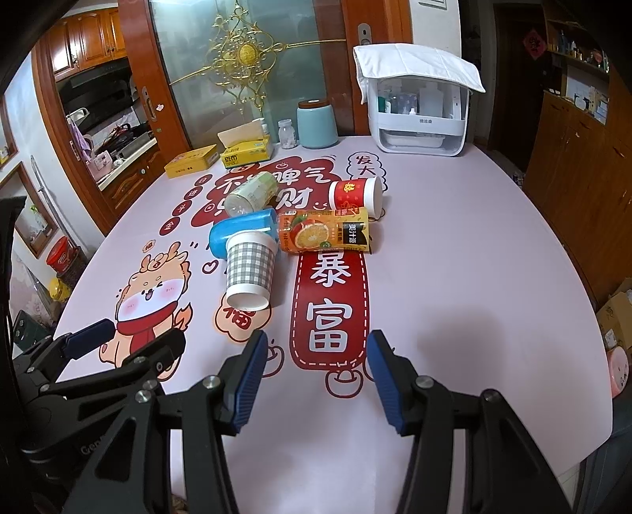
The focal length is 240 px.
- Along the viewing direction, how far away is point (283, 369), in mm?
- 250 mm
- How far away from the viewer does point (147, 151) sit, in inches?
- 51.6 in
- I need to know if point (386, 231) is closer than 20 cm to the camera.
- No
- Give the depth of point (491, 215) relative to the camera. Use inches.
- 14.5 in
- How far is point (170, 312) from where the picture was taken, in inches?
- 12.5 in
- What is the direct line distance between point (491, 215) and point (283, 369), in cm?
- 45.0 cm
